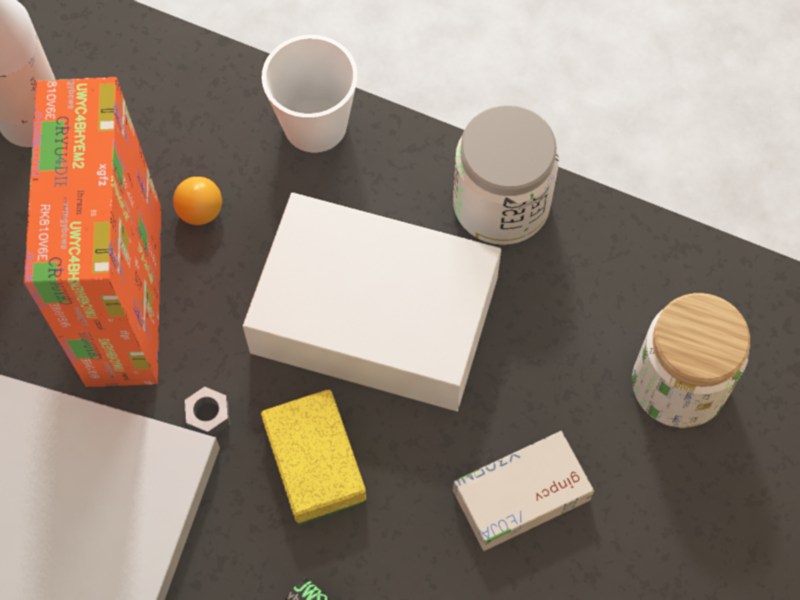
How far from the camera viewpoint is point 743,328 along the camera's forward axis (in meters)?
1.10

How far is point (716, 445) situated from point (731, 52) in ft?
3.48

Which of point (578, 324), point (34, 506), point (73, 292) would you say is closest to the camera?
point (73, 292)

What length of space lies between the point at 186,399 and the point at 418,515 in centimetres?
20.3

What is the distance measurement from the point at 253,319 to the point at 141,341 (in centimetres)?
8.7

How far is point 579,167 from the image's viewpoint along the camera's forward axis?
203.1cm

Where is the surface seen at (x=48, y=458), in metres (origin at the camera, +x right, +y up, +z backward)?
(-0.269, -0.121, -1.141)

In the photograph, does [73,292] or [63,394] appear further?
[63,394]

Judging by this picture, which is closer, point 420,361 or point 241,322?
point 420,361

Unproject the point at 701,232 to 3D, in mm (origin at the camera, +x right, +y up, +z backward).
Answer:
(251, 56, -1243)

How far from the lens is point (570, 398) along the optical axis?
1187 millimetres

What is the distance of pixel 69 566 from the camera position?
1109mm

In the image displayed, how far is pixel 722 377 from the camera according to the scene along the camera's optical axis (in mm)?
1082

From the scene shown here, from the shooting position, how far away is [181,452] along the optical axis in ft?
3.75

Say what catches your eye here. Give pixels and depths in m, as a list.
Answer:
- box [372,301]: 1.155 m

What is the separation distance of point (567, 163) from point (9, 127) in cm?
96.1

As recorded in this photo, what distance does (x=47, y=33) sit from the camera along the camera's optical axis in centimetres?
132.2

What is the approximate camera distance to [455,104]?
2.07 m
